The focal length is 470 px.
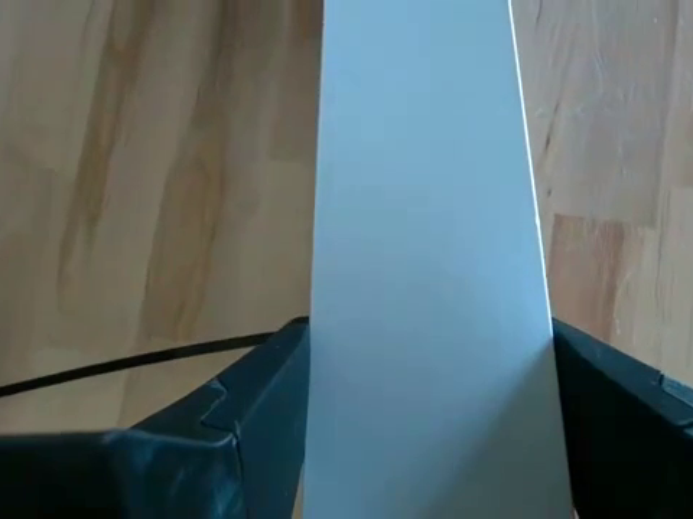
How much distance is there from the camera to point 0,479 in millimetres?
37

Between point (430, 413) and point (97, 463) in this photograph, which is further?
point (430, 413)

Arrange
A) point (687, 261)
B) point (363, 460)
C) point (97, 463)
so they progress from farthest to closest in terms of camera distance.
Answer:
point (687, 261) → point (363, 460) → point (97, 463)

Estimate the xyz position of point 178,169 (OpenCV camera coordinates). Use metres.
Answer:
(-0.077, -0.042, 0.222)

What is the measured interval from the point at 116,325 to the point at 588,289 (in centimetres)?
21.0

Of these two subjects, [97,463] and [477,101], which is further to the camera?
[477,101]

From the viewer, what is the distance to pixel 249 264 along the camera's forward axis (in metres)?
0.213

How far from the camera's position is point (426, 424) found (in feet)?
0.271

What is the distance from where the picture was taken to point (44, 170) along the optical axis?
0.757 feet

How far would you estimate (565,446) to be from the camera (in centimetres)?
8.3

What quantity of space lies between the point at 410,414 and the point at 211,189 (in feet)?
0.541

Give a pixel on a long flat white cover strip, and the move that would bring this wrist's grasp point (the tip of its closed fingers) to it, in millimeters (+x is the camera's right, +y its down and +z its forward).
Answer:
[419, 247], offset (-5, -21, -14)

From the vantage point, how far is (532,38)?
0.204 metres

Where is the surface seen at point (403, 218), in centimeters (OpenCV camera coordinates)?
(1.2, -0.8, 9.6)

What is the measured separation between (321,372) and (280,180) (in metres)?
0.140

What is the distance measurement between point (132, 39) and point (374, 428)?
22.7 centimetres

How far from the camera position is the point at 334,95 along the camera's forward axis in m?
0.111

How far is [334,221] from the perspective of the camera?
0.099 meters
